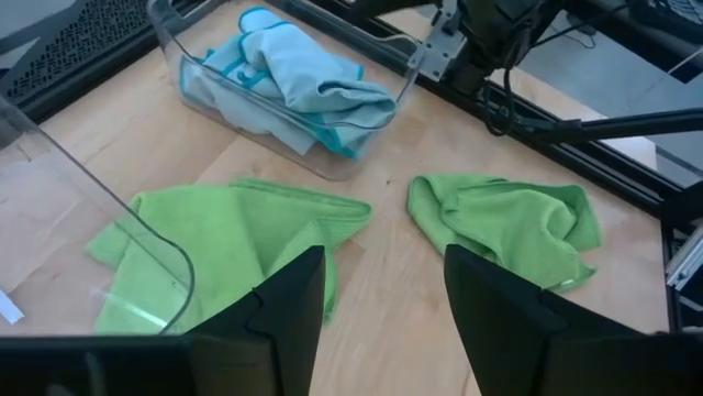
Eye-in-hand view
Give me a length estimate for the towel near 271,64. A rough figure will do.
198 mm.
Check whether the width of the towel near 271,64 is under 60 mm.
No.
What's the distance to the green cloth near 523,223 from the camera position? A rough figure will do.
385 mm.
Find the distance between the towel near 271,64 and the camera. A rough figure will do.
363 mm.
